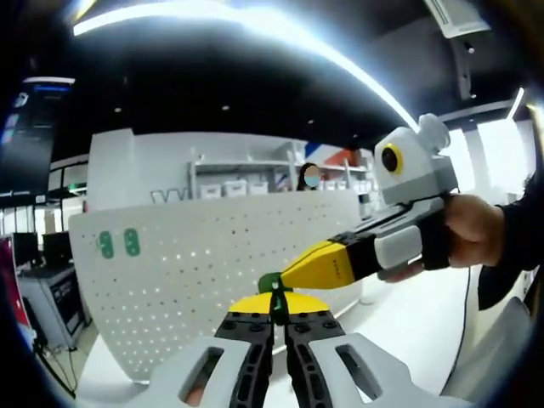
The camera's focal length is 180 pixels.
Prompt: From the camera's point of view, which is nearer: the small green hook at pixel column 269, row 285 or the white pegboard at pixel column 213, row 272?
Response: Going with the small green hook.

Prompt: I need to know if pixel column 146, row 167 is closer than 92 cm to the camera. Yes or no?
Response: No.

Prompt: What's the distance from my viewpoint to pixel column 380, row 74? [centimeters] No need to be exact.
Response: Estimated at 189 cm.

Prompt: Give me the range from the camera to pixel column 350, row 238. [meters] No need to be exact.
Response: I'd say 0.11 m.

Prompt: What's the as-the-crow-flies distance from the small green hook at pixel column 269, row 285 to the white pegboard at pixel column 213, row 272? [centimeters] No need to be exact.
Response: Around 20 cm.

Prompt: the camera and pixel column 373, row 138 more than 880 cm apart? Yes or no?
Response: No.

